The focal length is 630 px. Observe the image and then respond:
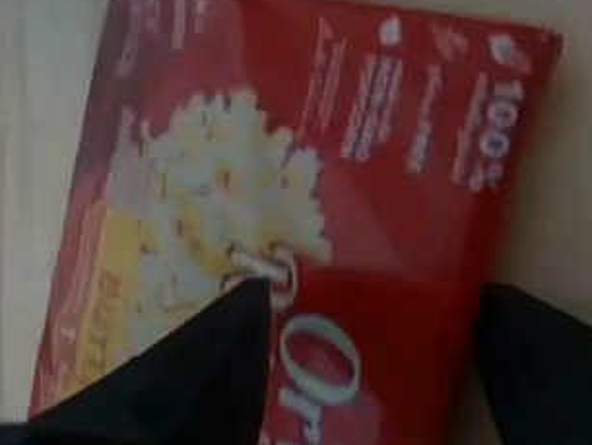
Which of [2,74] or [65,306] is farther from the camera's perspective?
[2,74]

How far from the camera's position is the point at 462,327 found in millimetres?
94

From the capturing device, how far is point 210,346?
0.255ft

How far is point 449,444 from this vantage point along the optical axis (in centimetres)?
10.1

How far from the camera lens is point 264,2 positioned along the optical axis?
4.29 inches

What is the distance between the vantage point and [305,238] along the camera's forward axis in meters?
0.105

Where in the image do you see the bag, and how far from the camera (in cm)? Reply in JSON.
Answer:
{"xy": [284, 294], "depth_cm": 10.7}

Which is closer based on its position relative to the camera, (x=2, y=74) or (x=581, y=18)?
(x=581, y=18)

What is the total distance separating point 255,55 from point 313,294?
0.043 m

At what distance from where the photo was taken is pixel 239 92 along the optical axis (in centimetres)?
11.2

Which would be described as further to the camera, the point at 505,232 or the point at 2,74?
the point at 2,74

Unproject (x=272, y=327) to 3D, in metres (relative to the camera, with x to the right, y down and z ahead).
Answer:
(-0.004, 0.018, 0.108)

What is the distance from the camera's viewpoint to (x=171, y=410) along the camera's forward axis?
6.3cm

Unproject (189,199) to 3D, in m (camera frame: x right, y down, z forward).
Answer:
(-0.020, -0.004, 0.119)

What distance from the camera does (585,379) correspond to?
0.069 meters

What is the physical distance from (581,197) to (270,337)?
55 millimetres

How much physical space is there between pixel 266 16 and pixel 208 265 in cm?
4.6

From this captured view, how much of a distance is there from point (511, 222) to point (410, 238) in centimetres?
1.7
